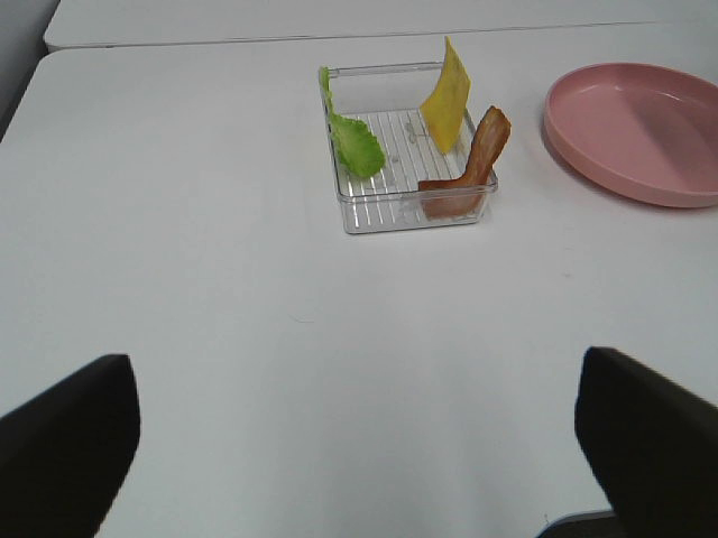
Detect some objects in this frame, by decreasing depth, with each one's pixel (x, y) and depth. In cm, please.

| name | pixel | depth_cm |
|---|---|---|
| clear plastic basket | [388, 99] | 59.0 |
| pink plate | [647, 133] | 56.8 |
| yellow cheese slice | [443, 111] | 55.3 |
| green lettuce leaf | [358, 149] | 51.3 |

